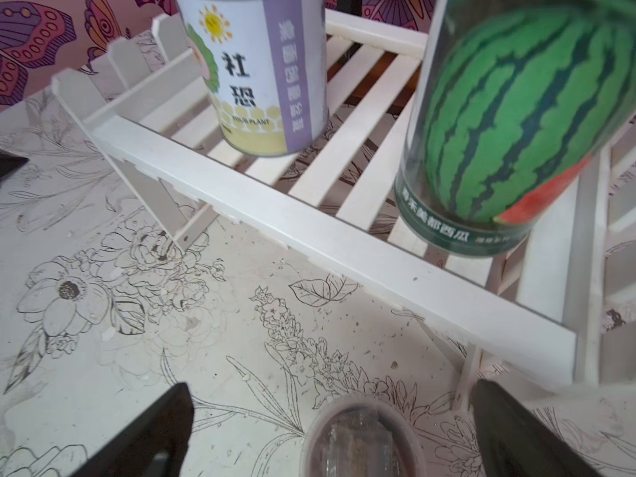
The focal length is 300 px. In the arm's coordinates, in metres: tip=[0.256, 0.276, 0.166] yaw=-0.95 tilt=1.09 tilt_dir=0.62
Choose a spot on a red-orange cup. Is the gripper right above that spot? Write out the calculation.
Red-orange cup: at (360, 448)
Where the gripper would land: (337, 429)
Error right in the picture ≈ 0.014 m
Error up in the picture ≈ -0.008 m
Picture right, in the arm's axes = (cos(yaw), sin(yaw)) = (cos(-0.95), sin(-0.95)) = (0.582, -0.813)
Picture up, in the arm's axes = (-sin(yaw), cos(yaw)) = (0.813, 0.582)
Move = error right × picture right + error up × picture up = 0.014 × (0.582, -0.813) + (-0.008) × (0.813, 0.582) = (0.002, -0.016) m
Target = tip + move = (0.256, 0.276) + (0.002, -0.016) = (0.258, 0.260) m
Length of the move = √(0.002² + (-0.016)²) = 0.016 m
Lined up (within 0.02 m)? 0.016 < 0.02, so yes
